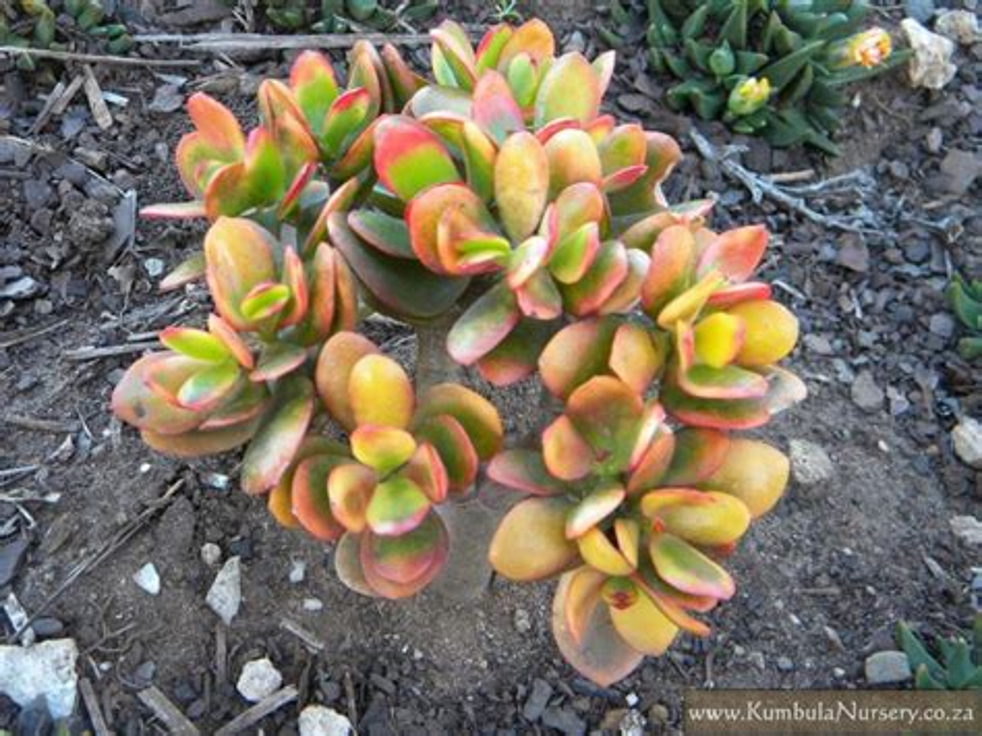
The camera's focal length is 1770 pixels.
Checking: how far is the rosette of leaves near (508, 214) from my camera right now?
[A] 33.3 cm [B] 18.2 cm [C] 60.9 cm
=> C
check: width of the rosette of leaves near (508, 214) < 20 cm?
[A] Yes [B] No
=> A
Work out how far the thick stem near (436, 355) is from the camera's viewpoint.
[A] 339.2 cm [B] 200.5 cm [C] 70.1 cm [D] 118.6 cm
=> C
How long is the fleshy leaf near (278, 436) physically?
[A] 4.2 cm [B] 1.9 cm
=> A
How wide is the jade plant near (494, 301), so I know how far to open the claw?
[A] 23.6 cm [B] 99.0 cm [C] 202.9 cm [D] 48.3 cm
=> A
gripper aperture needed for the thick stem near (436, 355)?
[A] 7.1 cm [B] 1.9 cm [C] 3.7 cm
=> B
